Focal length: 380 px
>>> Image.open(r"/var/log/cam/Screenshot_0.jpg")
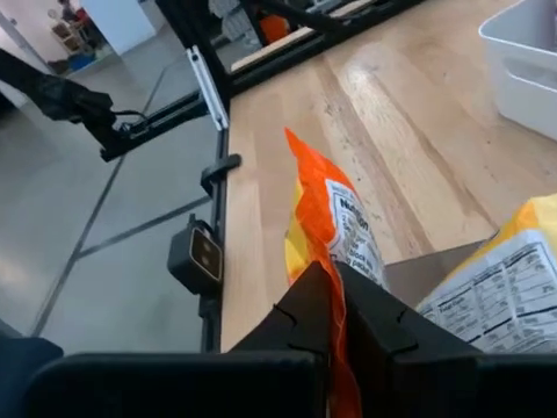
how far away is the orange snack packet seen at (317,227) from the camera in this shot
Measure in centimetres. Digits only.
10.7
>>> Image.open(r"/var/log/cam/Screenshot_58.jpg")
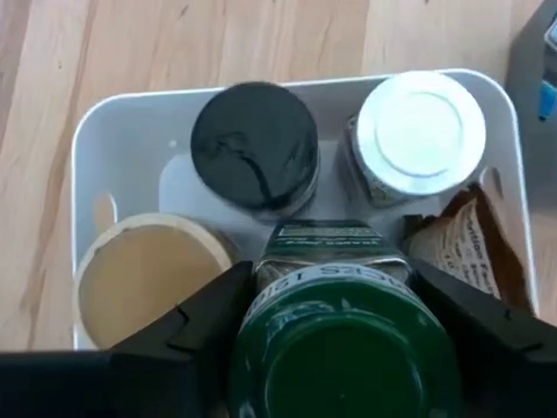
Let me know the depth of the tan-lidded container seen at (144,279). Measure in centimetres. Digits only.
12.8
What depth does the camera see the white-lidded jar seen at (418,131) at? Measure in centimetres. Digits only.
12.8
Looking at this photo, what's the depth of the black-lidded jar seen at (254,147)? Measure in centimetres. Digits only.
12.8
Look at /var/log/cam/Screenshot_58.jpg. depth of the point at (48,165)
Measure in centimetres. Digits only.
25.5
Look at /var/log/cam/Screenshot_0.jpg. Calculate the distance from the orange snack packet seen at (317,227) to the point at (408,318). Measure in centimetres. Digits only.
4.3
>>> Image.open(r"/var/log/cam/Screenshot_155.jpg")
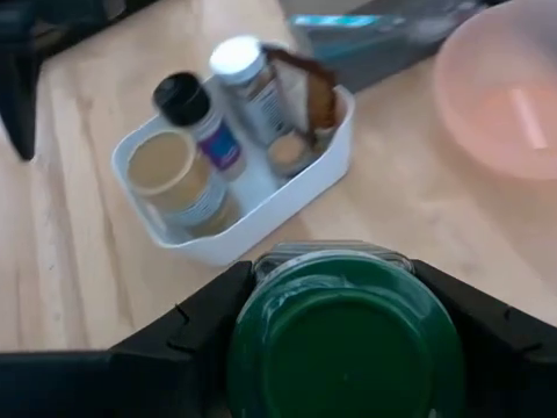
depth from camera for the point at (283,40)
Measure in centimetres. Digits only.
48.2
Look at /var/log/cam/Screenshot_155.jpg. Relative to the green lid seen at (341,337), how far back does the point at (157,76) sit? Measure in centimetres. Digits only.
44.9
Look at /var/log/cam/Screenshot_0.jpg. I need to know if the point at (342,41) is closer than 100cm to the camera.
Yep
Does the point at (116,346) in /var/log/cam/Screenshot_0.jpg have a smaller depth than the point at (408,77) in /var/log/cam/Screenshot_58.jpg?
Nope
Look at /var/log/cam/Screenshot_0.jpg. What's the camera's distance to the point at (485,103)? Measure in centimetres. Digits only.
36.9
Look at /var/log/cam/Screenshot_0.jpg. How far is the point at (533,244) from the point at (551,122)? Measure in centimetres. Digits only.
21.0
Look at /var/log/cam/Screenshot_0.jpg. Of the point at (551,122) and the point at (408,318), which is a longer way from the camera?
point at (551,122)
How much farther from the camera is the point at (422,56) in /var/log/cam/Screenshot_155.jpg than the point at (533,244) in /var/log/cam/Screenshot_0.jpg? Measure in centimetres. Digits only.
27.3
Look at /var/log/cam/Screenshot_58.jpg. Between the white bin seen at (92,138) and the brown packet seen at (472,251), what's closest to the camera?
brown packet
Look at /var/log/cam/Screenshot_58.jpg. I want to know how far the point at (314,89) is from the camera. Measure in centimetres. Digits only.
17.5
